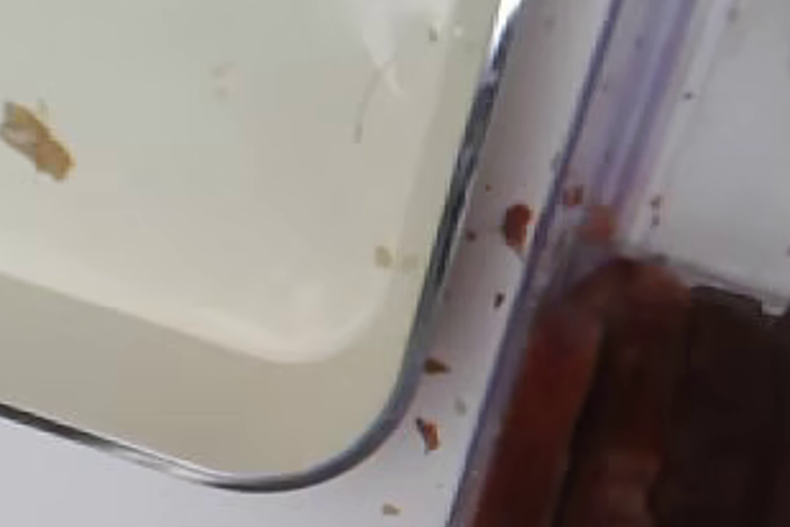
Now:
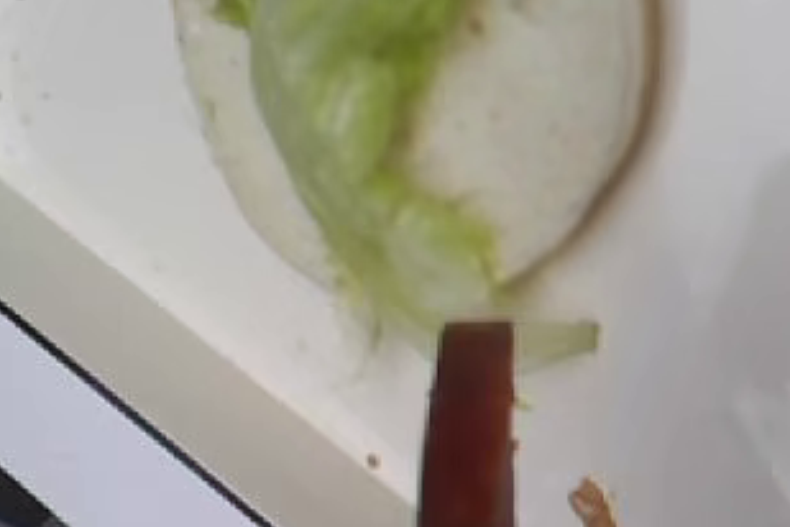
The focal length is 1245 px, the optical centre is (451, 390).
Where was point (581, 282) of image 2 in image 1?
out of view
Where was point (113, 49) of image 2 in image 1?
out of view
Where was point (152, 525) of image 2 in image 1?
out of view
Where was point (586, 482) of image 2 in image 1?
[10, 108]
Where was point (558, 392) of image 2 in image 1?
out of view
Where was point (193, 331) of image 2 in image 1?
out of view
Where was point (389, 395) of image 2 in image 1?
out of view
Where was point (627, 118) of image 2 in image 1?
out of view
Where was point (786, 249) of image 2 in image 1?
out of view
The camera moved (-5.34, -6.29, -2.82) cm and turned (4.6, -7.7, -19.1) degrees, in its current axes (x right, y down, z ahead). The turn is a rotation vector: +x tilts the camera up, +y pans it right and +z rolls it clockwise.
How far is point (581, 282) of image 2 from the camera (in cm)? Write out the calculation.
In image 1: out of view, so can't triangulate
Depth by eye: about 22.8 cm
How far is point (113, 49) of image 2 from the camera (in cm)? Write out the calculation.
In image 1: out of view, so can't triangulate
Depth by eye: about 26.1 cm
